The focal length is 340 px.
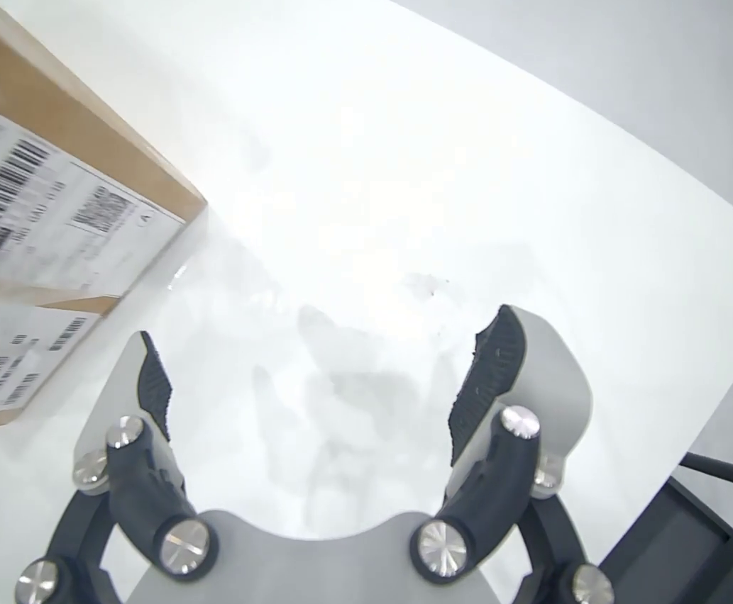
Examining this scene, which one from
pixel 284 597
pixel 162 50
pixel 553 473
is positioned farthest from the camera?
pixel 162 50

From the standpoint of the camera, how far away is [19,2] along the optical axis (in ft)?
0.85

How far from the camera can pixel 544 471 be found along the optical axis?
7.9cm

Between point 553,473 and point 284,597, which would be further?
point 553,473

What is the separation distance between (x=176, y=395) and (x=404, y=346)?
158 mm

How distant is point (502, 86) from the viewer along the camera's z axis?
0.774 ft

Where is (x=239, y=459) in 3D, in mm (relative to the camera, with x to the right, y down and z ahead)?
(-84, 104, 211)

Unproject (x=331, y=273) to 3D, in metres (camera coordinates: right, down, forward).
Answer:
(-0.024, -0.019, 0.222)

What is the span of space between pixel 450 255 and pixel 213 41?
0.806ft

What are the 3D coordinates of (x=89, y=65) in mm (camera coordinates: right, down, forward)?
(-230, -200, 249)

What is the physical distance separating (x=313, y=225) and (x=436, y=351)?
114mm

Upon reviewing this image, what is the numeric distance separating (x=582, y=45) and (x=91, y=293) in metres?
0.37

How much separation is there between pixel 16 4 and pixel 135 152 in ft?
1.07

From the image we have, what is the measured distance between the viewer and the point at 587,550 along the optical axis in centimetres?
19.7

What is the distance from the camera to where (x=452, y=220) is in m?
0.22

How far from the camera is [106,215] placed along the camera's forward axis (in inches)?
6.38

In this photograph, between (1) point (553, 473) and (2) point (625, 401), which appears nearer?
(1) point (553, 473)

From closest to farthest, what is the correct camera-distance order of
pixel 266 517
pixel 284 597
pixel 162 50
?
pixel 284 597, pixel 266 517, pixel 162 50

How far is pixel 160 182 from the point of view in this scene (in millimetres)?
179

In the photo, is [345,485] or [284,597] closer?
[284,597]

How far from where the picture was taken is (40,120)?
11.0cm

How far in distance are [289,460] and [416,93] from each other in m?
0.26

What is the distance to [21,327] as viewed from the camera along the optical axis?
0.533ft
